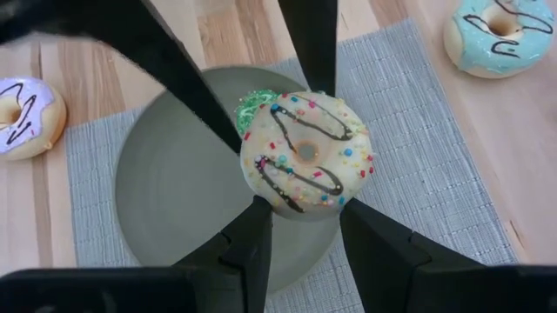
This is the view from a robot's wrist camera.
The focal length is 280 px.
I'm about to grab the cream-white sprinkled donut at x=306, y=155. How wide is it? Use cm.
Answer: about 4.8 cm
quick check: the cream-white sprinkled donut at x=306, y=155 or the tiny donut at x=31, y=103 closer to cam?
Answer: the cream-white sprinkled donut
What depth would a depth sensor at the camera report for the round grey plate? Use cm.
Answer: about 25.0 cm
